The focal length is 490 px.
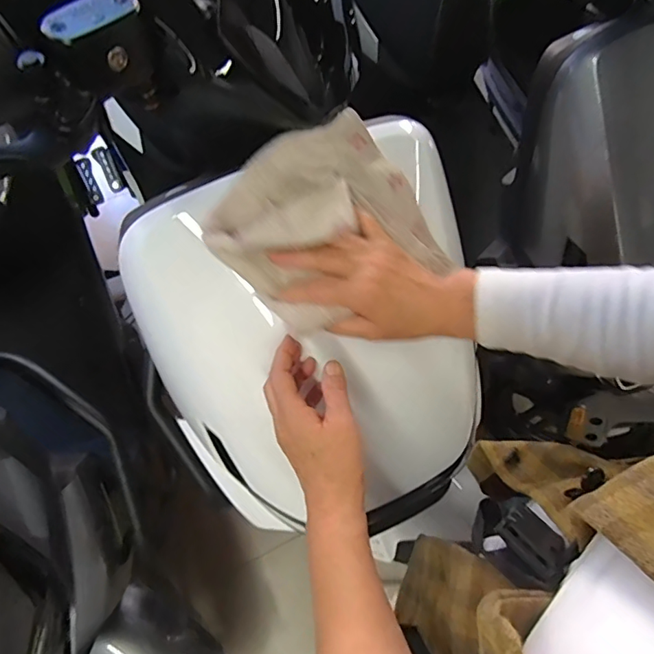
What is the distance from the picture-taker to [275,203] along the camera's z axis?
0.419 metres

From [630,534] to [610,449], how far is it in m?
1.127

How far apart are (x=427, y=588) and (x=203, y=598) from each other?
864mm

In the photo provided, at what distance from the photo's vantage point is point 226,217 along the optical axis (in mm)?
422

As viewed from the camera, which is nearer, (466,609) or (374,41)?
(466,609)

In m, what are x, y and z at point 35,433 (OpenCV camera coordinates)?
(-0.392, 0.143, 0.664)

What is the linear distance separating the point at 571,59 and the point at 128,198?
40.53 inches

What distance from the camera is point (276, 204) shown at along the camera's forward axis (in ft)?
1.375

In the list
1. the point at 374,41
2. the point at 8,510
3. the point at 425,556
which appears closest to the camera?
the point at 425,556

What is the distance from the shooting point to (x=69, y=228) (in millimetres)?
1089

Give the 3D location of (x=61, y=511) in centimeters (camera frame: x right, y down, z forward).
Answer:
(-31.8, 22.1, 59.2)

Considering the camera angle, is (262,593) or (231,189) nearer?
(231,189)

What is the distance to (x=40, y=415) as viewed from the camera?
66.7 centimetres

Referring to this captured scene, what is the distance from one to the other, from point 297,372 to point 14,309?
85.4 centimetres

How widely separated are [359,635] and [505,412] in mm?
956

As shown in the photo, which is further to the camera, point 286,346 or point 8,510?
point 8,510

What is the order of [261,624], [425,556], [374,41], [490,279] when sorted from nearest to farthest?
[490,279], [425,556], [374,41], [261,624]

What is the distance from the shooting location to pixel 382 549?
2.862 ft

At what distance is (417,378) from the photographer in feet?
1.745

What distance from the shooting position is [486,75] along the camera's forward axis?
1.363 m

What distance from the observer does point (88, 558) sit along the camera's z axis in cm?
61.9

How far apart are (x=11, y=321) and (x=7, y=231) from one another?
0.619ft

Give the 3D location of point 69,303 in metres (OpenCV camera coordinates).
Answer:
(-0.555, -0.051, 1.064)
